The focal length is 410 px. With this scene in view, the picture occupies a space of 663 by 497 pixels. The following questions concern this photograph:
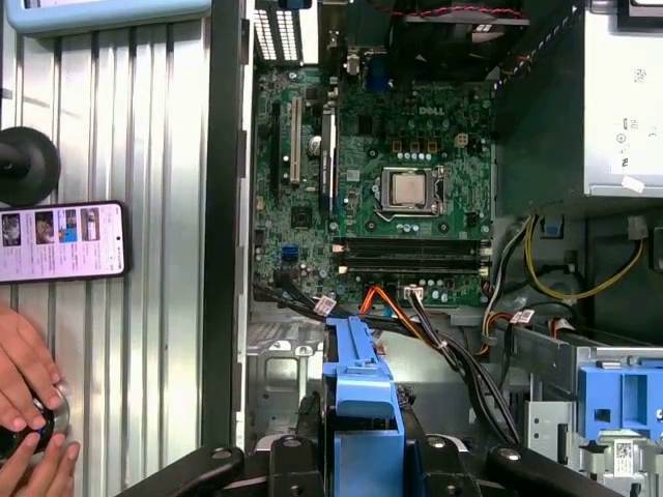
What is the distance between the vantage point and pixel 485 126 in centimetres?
42.7

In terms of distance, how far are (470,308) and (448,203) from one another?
0.113 metres

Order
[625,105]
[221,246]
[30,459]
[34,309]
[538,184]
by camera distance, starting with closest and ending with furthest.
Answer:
1. [221,246]
2. [625,105]
3. [538,184]
4. [30,459]
5. [34,309]

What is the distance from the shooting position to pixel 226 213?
0.263 metres

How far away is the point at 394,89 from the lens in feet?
1.393

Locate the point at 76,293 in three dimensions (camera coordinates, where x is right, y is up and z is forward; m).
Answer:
(-0.269, -0.042, 0.432)

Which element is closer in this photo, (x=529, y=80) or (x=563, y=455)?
(x=563, y=455)

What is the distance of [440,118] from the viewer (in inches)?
16.76

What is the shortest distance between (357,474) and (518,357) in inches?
11.26

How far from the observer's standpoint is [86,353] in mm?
432

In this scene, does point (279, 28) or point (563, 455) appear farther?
point (279, 28)

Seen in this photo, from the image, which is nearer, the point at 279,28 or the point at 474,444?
the point at 279,28

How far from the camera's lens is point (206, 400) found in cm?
26.0

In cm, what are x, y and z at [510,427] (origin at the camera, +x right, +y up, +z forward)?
(14.1, -13.6, 32.0)

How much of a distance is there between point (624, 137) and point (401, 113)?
20.3 cm

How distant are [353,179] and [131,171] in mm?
237

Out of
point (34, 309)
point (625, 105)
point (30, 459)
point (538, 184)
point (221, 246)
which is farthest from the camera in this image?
point (34, 309)

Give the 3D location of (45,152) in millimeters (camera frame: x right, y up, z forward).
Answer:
(-300, 107, 428)

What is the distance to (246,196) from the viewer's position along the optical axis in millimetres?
269

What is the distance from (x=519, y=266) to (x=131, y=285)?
1.354 feet

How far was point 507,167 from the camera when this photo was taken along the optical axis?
412 mm

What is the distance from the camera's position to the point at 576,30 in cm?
29.5

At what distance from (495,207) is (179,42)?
381 mm
